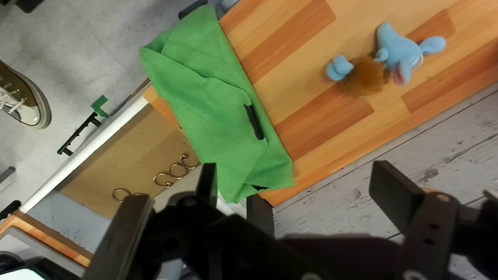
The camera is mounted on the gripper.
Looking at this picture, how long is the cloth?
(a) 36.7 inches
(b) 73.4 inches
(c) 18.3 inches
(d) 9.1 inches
d

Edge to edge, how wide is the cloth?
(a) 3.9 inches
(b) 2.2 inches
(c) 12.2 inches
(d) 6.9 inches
a

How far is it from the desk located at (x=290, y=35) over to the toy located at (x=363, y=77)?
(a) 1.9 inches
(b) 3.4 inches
b

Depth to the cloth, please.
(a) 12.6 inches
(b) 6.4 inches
a

